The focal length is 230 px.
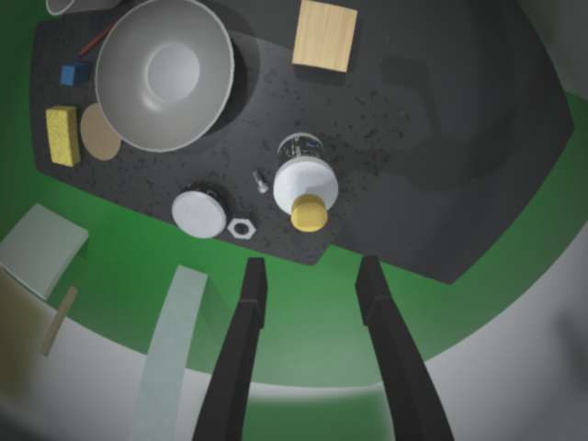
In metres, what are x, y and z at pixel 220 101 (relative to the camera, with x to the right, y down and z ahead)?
(-0.078, -0.126, 0.214)

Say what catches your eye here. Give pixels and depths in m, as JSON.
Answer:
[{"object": "bolt", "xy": [260, 182], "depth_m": 0.308}, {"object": "block", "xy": [323, 36], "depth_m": 0.170}, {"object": "nut", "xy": [242, 230], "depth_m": 0.362}, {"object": "coaster", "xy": [98, 134], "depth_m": 0.248}, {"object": "bowl", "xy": [164, 73], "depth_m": 0.213}, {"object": "bottle", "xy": [304, 181], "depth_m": 0.196}]

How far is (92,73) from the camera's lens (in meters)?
0.191

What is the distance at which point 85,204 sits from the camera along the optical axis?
111.1 centimetres

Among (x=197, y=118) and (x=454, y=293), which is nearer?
(x=197, y=118)

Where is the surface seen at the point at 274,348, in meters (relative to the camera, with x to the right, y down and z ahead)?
(-0.229, 1.485, 2.379)

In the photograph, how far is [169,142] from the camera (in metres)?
0.237

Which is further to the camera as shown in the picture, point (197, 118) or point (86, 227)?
point (86, 227)

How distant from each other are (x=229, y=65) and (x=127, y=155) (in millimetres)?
218

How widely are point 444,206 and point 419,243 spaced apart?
0.306 feet

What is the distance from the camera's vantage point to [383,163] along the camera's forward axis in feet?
0.999

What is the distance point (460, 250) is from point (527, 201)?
0.743 ft

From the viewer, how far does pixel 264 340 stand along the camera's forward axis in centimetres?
221.8

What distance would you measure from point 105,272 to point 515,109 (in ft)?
8.386

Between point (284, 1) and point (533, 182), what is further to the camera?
point (533, 182)

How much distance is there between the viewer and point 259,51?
0.213 metres

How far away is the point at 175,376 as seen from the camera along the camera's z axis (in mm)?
909

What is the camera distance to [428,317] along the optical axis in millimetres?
2115
